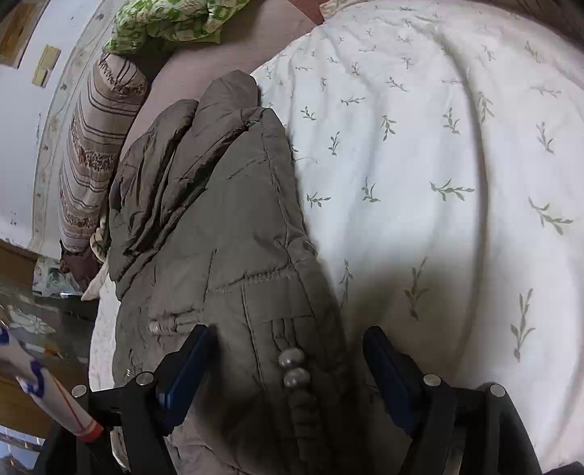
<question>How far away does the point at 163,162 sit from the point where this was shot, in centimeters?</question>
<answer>29.8 centimeters</answer>
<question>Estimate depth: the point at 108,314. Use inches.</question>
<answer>26.1 inches</answer>
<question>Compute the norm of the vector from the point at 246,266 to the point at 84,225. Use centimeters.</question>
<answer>94.9 centimeters</answer>
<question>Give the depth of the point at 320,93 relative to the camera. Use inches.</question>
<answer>9.6 inches</answer>
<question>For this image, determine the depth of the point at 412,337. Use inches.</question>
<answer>3.8 inches</answer>
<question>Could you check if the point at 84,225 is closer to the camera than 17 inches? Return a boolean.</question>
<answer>False</answer>
